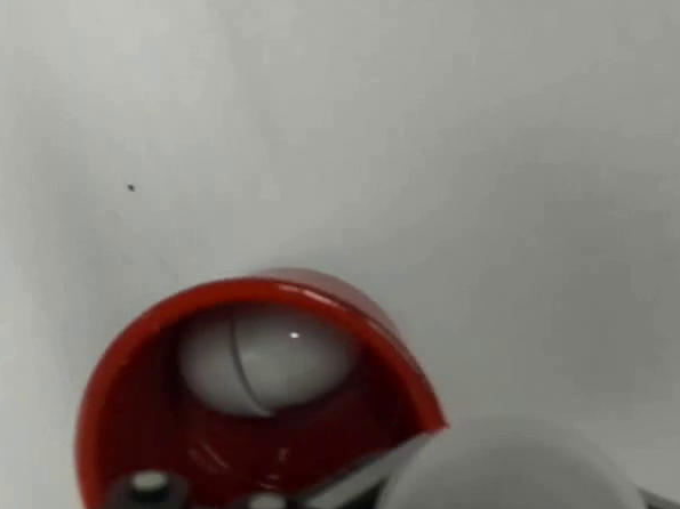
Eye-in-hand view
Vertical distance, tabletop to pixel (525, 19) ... 0.00 m.
